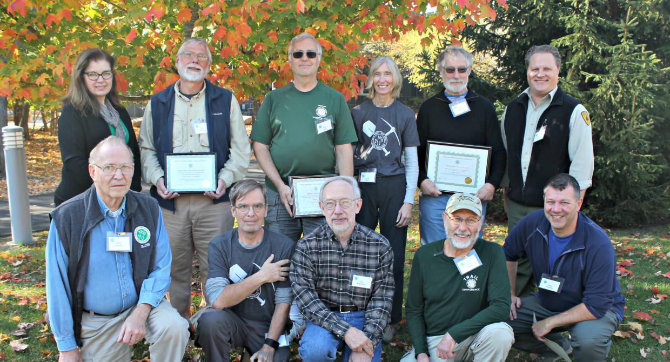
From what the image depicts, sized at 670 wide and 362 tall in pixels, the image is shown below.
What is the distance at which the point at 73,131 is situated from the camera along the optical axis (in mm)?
4199

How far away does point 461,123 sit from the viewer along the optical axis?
4.72m

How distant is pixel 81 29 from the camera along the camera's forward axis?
5836mm

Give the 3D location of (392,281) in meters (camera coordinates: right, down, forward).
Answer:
(0.43, 0.75, 3.89)

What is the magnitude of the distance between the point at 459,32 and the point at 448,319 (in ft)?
20.6

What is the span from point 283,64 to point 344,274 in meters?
3.02

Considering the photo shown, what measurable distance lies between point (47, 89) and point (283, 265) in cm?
357

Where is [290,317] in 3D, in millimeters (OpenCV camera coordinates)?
(-335, 1030, 3949)

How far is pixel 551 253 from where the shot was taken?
4117 mm

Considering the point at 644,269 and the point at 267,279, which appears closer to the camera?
the point at 267,279

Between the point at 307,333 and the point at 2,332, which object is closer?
the point at 307,333

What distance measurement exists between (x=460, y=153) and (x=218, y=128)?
2147 millimetres

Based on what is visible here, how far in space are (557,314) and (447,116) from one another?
74.6 inches

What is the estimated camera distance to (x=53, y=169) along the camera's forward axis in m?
18.0

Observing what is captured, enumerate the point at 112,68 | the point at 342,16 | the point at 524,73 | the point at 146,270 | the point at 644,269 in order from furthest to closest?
the point at 524,73, the point at 644,269, the point at 342,16, the point at 112,68, the point at 146,270

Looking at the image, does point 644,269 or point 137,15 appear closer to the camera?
point 137,15

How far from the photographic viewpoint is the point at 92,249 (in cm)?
350

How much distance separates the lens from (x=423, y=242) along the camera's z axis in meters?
4.90

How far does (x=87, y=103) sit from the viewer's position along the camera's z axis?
428 cm

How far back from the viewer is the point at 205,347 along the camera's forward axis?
3750 millimetres

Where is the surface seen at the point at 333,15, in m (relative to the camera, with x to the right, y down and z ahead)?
(-0.02, -1.79, 5.70)

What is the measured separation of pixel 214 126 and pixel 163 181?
2.10 feet

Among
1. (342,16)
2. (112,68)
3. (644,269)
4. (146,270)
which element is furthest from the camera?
(644,269)
